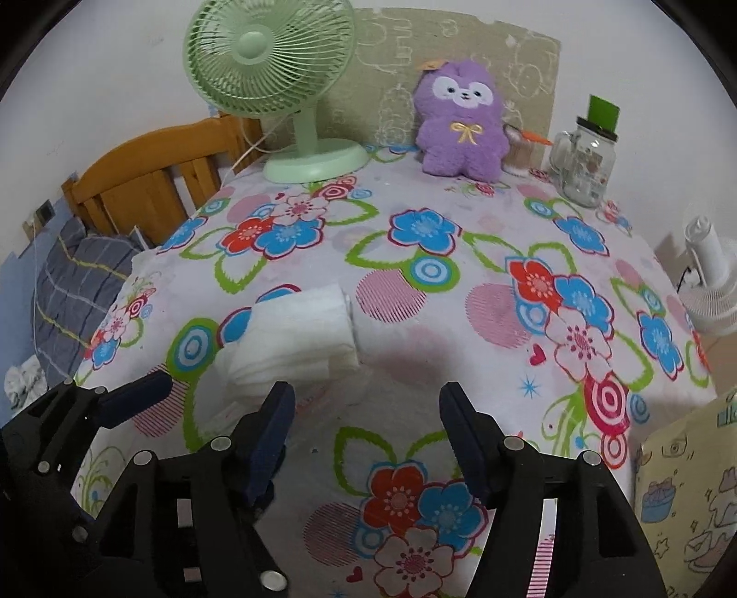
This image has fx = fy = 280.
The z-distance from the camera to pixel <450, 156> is 13.1 in.
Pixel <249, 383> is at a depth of 6.6 in.
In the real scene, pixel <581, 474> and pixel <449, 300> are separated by 6.6 in, point to point.
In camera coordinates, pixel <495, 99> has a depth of 11.7 in.
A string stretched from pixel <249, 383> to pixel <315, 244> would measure 5.8 in.
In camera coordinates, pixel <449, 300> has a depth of 8.3 in.
